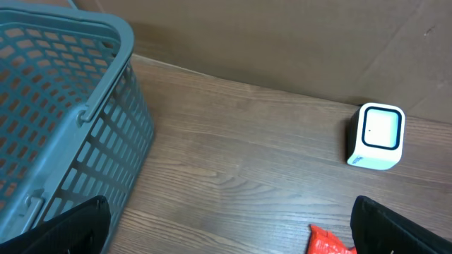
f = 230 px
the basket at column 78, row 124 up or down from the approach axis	Down.
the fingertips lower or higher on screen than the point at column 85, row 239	Higher.
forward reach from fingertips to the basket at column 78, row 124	0.171 m.
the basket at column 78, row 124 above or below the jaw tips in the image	Above.
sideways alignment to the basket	Left by 0.175 m.
